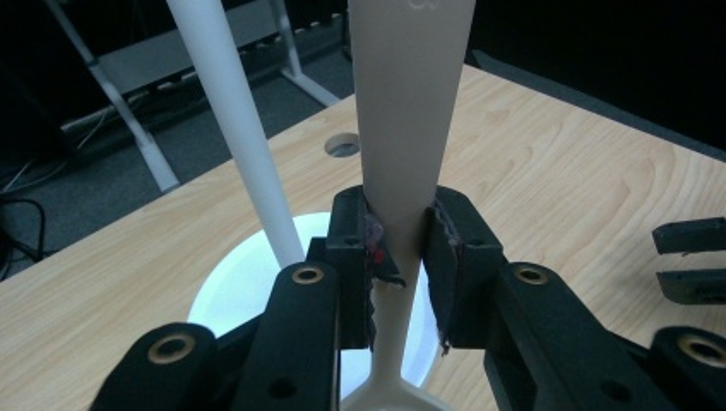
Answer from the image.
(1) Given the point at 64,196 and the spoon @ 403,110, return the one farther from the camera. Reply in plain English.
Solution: Comparing the point at 64,196 with the spoon @ 403,110, the object at greater depth is the point at 64,196.
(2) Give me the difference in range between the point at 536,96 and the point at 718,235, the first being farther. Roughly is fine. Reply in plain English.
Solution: Subtracting the depth of the point at 718,235 from that of the point at 536,96 gives 24 cm.
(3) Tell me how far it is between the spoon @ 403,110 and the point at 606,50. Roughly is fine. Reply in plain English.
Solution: Measured in 3D, the distance from the spoon @ 403,110 to the point at 606,50 is 160 cm.
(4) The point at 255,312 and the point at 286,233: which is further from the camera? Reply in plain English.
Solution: Between the point at 255,312 and the point at 286,233, the more distant from the lens is the point at 255,312.
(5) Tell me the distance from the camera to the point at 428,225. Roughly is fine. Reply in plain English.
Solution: The camera sees the point at 428,225 at a depth of 10 cm.
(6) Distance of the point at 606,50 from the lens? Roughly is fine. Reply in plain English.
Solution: The scene depth at the point at 606,50 is 131 cm.
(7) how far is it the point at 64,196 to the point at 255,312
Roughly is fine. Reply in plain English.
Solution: The real-world distance between the point at 64,196 and the point at 255,312 is approximately 145 cm.
